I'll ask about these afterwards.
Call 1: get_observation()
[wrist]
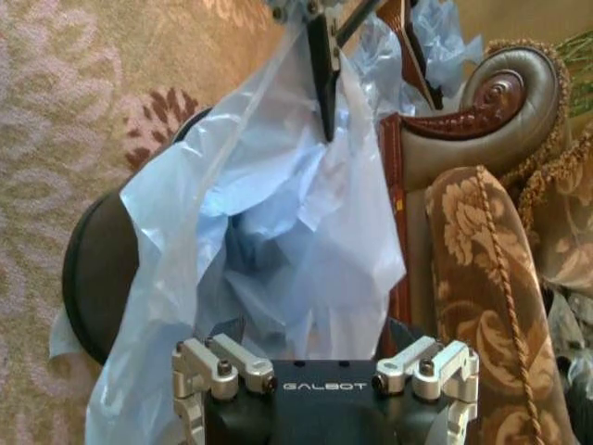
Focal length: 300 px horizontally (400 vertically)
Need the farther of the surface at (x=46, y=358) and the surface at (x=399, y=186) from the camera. surface at (x=399, y=186)
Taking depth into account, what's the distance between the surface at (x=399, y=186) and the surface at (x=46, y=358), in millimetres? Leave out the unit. 950
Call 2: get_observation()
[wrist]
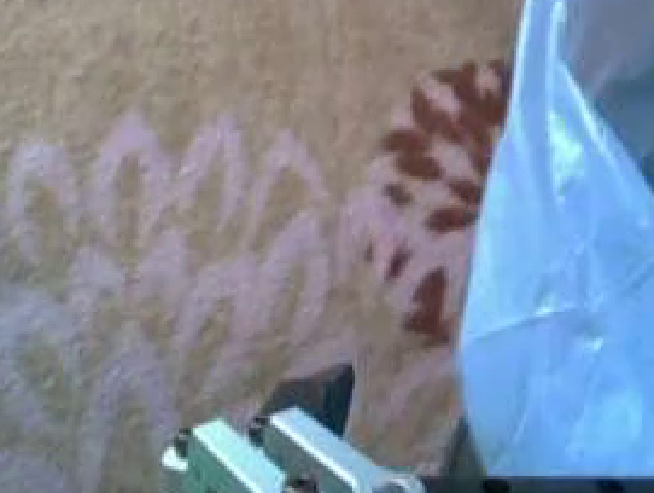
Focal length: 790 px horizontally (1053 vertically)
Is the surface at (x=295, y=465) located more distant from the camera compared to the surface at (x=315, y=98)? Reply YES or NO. NO
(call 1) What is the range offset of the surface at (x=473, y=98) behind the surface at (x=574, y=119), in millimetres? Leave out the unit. 132
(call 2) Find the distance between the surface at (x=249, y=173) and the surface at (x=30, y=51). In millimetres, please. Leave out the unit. 171
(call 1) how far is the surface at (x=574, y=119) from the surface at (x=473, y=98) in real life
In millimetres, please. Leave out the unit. 257
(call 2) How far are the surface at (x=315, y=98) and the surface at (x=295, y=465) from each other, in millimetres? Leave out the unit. 466
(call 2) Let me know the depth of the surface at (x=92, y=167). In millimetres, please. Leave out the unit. 567
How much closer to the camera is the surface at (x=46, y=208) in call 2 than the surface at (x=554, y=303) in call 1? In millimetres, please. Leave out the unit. 434
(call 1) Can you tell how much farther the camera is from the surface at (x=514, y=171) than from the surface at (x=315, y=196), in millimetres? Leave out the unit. 643
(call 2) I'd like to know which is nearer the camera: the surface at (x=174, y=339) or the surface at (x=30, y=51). surface at (x=174, y=339)
